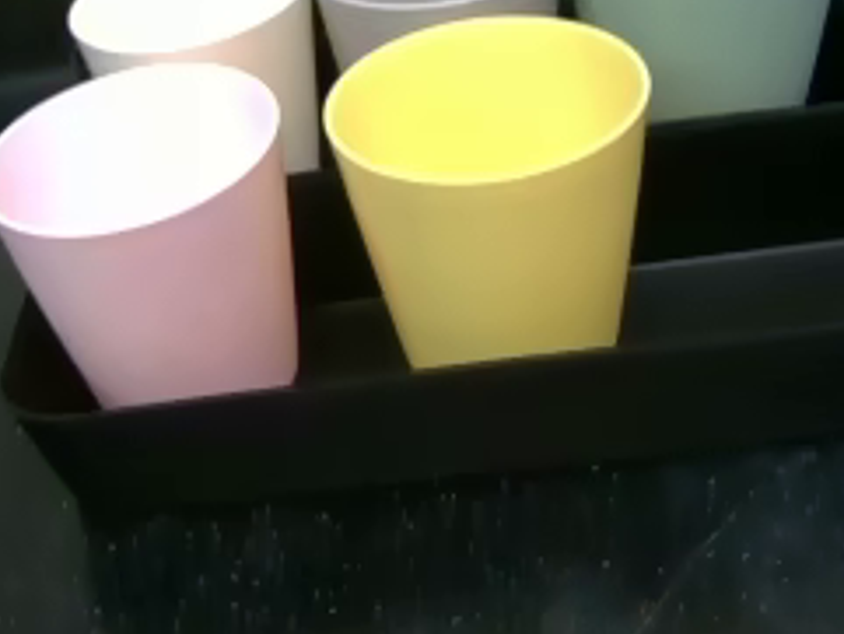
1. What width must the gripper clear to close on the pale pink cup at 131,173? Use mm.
66
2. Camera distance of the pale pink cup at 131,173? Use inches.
12.3
